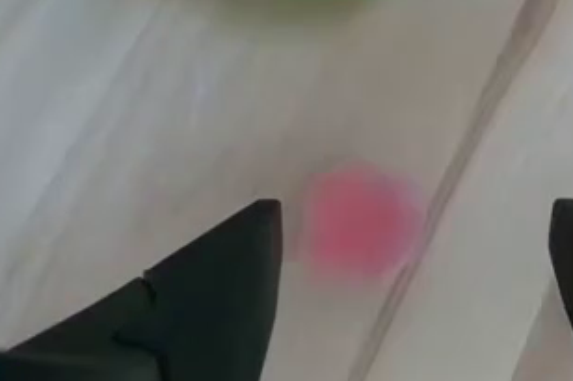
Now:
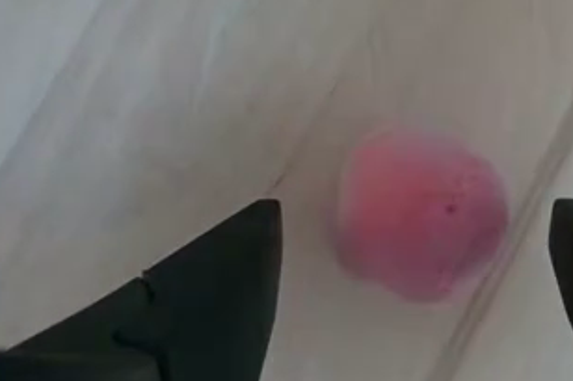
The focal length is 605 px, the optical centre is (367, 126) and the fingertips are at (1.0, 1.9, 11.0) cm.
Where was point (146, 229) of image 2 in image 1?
[149, 238]
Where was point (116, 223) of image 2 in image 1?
[128, 236]
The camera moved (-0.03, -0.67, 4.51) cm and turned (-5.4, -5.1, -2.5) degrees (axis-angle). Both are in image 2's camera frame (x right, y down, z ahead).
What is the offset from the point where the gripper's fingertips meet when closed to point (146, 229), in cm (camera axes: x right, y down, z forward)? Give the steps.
In image 1: (149, 238)
Lens distortion: small
With the camera's turn undone = (149, 238) rotated by (5.4, 5.1, 2.5) degrees = (207, 170)
Parallax in x = 207 - 146 = 61 px
Pixels from centre = 207 - 367 = -160 px
Depth = (focal length × move right - pixels from centre × move ahead) / parallax = (605 × (-0.03) - (-160) × 4.51) / 61 = (-18.15 - (-721.6)) / 61 = 703.45 / 61 = 11.5 cm
Right of the camera = (x - centre x) × depth / focal length = (146 - 367) × 11.5 / 605 = -4.2 cm
Down from the camera = (y - centre y) × depth / focal length = (229 - 126) × 11.5 / 605 = 2.0 cm
Offset = (right, down, depth) - fingertips = (-4.2, 2.0, 11.5) - (1.0, 1.9, 11.0) = (-5.2, 0.1, 0.5) cm
Between the fingers? no
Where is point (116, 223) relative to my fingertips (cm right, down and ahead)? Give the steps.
In image 1: (128, 236)
Lens distortion: small
With the camera's turn undone = (128, 236) rotated by (5.4, 5.1, 2.5) degrees = (188, 167)
Parallax in x = 188 - 116 = 72 px
Pixels from centre = 188 - 367 = -179 px
Depth = (focal length × move right - pixels from centre × move ahead) / parallax = (605 × (-0.03) - (-179) × 4.51) / 72 = (-18.15 - (-807.29)) / 72 = 789.14 / 72 = 11.0 cm
Right of the camera = (x - centre x) × depth / focal length = (116 - 367) × 11.0 / 605 = -4.6 cm
Down from the camera = (y - centre y) × depth / focal length = (223 - 126) × 11.0 / 605 = 1.8 cm
Offset = (right, down, depth) - fingertips = (-4.6, 1.8, 11.0) - (1.0, 1.9, 11.0) = (-5.6, -0.1, 0.0) cm
Between the fingers? no
